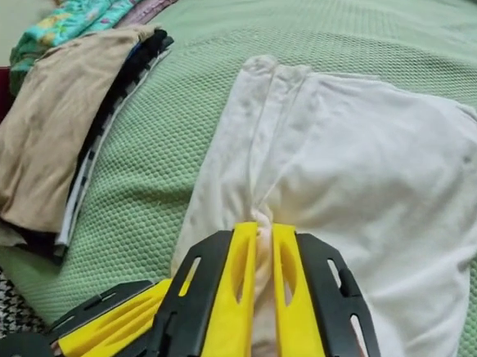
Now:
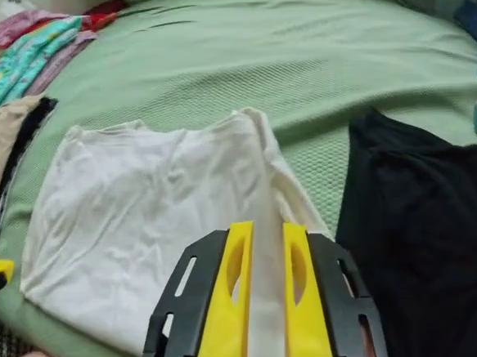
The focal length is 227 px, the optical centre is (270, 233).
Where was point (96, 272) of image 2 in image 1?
[393, 318]
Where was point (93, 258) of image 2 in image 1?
[384, 294]
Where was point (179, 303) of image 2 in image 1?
on the gripper
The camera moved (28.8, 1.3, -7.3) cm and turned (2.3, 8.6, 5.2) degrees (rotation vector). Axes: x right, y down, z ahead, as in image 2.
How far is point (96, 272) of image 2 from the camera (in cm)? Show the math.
In image 1: (393, 318)
Lens distortion: too large to triangulate
Depth by eye ≈ 22.9 cm
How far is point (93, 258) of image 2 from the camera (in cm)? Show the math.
In image 1: (384, 294)
Lens distortion: too large to triangulate
Depth by eye ≈ 23.6 cm
